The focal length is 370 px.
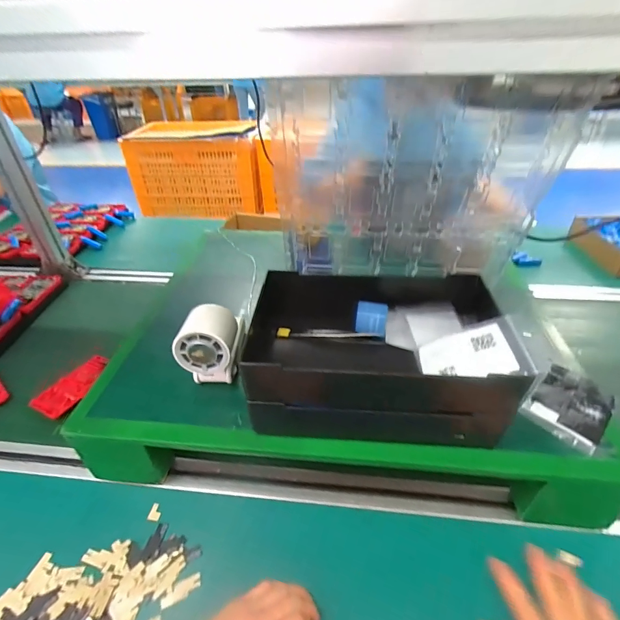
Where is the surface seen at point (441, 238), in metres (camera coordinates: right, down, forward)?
(0.143, -0.078, 0.402)

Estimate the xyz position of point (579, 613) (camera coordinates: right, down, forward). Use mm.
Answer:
(251, 283, 354)

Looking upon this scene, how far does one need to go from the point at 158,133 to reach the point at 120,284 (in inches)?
46.88

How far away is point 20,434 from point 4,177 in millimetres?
467

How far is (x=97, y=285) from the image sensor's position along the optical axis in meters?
0.803

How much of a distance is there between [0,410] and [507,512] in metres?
0.737

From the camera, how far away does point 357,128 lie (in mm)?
315

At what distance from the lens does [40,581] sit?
38.7 cm

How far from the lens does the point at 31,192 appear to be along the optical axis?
711mm

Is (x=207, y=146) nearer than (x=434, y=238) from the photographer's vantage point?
No

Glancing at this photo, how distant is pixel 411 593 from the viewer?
0.389 meters

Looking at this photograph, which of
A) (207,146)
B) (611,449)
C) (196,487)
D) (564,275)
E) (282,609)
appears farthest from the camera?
(207,146)

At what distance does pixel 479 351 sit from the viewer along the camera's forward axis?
35.0cm

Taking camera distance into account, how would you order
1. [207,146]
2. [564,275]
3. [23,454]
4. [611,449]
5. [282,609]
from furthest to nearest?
[207,146] → [564,275] → [23,454] → [611,449] → [282,609]

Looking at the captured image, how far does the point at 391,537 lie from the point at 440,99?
44.0 centimetres

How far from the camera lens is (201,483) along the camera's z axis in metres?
0.474

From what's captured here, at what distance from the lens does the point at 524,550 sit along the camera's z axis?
396 millimetres

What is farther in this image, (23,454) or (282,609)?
(23,454)

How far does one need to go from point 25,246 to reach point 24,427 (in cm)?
52.6

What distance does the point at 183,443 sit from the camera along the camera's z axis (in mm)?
407

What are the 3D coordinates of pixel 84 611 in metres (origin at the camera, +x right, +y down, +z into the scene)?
(-0.222, 0.297, 0.365)

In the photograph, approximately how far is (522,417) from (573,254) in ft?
1.929
